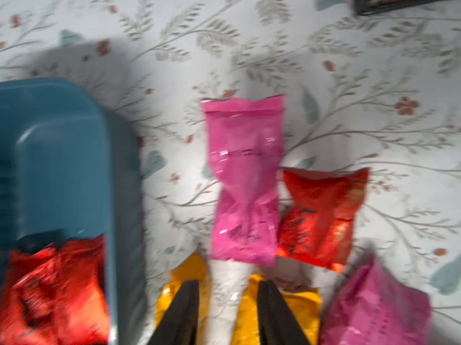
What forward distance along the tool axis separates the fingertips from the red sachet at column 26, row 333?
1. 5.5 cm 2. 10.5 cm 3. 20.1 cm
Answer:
1
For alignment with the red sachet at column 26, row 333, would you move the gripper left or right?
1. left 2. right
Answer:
1
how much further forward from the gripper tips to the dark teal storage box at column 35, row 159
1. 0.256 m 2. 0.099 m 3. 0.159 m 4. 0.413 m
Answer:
3
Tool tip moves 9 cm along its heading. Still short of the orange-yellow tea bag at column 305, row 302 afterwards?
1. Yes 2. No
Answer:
2
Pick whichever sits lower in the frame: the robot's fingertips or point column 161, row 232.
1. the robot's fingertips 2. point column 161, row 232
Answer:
1
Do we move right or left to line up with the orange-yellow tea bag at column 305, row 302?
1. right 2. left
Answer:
1
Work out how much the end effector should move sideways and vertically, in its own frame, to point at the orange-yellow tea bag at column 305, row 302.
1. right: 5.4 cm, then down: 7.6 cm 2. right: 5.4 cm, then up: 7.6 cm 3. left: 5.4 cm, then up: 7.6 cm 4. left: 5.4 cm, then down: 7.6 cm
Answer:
1
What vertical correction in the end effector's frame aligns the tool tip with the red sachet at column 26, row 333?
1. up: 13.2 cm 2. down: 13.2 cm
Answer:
2
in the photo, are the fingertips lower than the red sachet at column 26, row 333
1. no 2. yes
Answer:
1
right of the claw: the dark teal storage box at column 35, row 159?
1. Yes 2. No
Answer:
2
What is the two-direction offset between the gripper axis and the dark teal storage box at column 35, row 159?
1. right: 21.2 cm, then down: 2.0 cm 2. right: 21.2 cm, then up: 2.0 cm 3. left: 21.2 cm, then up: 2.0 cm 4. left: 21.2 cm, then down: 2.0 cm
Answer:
4
